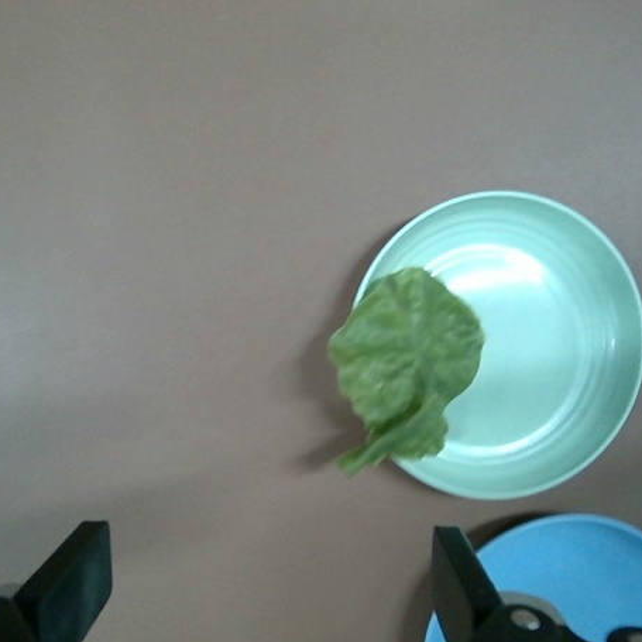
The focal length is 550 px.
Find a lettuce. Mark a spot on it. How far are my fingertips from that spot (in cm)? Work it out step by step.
Where the fingertips would meet: pixel (272, 551), depth ≈ 16.4 cm
Lettuce: pixel (405, 361), depth ≈ 33.7 cm
Ahead = object depth - fingertip depth = 33.7 - 16.4 = 17.3 cm
Right of the fingertips ≈ 7.1 cm
Down from the fingertips ≈ -5.2 cm
Distance = sqrt(ahead^2 + right^2 + down^2) = sqrt(17.3^2 + 7.1^2 + (-5.2)^2) = 19.4 cm
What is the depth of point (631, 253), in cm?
37.8
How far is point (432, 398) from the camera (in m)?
0.33
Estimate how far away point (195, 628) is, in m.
0.37
